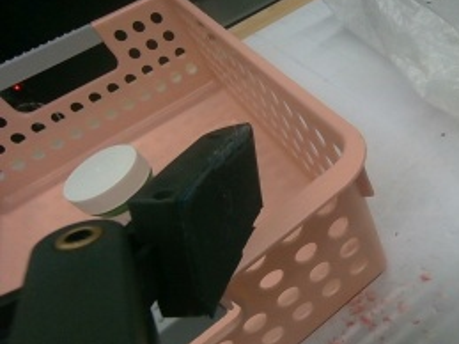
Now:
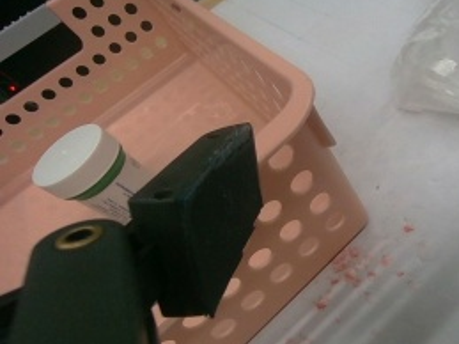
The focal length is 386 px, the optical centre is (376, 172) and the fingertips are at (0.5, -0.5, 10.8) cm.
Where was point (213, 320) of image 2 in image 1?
out of view
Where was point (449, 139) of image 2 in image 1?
out of view
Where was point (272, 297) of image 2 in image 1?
[290, 333]
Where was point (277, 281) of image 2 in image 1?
[298, 318]
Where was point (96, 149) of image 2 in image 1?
[130, 170]
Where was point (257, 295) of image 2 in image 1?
[278, 331]
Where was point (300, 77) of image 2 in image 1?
[350, 129]
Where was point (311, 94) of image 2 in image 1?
[363, 153]
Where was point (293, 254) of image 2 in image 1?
[316, 294]
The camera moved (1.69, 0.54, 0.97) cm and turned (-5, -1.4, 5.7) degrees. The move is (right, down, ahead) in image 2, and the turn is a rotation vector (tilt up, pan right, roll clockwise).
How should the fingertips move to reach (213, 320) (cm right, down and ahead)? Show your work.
In image 1: out of view, so can't triangulate
Depth by eye ≈ 14.2 cm
Right of the camera = (x - centre x) × depth / focal length = (213 - 376) × 14.2 / 386 = -6.0 cm
Down from the camera = (y - centre y) × depth / focal length = (320 - 172) × 14.2 / 386 = 5.4 cm
From the fingertips = (right, down, depth) - fingertips = (-6.0, 5.4, 14.2) - (0.5, -0.5, 10.8) = (-6.5, 5.9, 3.4) cm
Would closing now pinch that exact spot? no
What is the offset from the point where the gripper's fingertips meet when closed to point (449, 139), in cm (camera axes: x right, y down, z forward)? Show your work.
In image 1: out of view, so can't triangulate
Depth by eye ≈ 19.5 cm
Right of the camera = (x - centre x) × depth / focal length = (449 - 376) × 19.5 / 386 = 3.7 cm
Down from the camera = (y - centre y) × depth / focal length = (139 - 172) × 19.5 / 386 = -1.7 cm
From the fingertips = (right, down, depth) - fingertips = (3.7, -1.7, 19.5) - (0.5, -0.5, 10.8) = (3.2, -1.2, 8.7) cm
Would closing now pinch that exact spot? no
